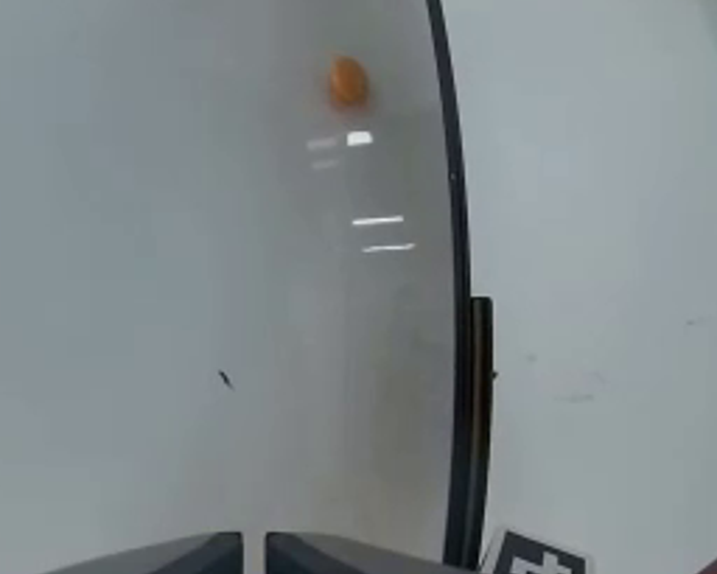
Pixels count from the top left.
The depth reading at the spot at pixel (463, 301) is 32.3 centimeters.
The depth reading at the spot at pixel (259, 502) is 18.8 centimeters.
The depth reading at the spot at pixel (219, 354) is 18.0 centimeters.
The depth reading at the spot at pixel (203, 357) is 17.4 centimeters.
